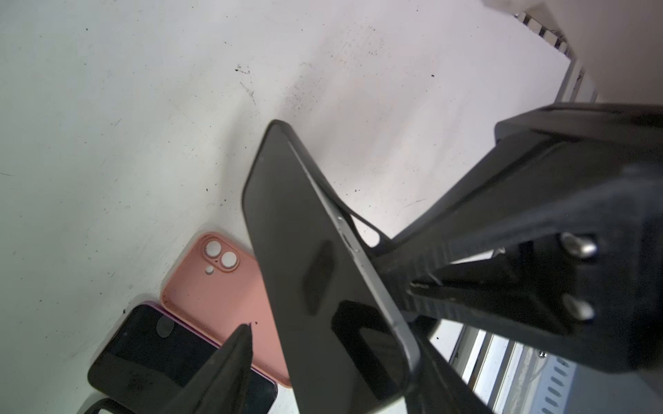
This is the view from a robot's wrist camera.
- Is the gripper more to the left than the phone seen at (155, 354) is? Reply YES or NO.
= NO.
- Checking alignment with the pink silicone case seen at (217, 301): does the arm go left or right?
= left
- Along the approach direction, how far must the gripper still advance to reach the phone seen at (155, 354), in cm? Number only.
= 6.6
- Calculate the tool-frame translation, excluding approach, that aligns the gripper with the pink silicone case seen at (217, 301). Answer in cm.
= 10.0 left, 8.6 down
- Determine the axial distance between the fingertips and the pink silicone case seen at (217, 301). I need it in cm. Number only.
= 9.7
